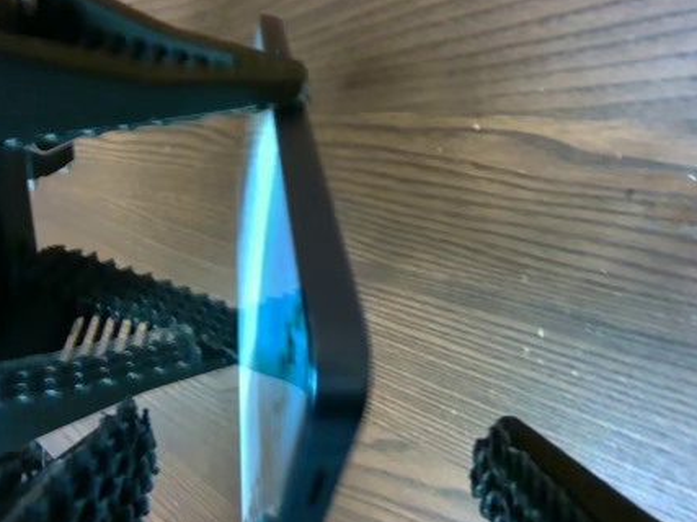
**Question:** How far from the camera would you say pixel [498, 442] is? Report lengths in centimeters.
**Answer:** roughly 9.3 centimeters

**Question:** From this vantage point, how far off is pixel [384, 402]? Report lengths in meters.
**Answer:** roughly 0.281 meters

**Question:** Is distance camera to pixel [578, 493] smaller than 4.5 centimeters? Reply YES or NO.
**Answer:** NO

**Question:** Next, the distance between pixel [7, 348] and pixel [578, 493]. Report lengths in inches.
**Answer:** roughly 6.1 inches

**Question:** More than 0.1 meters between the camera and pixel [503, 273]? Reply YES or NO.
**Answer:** YES

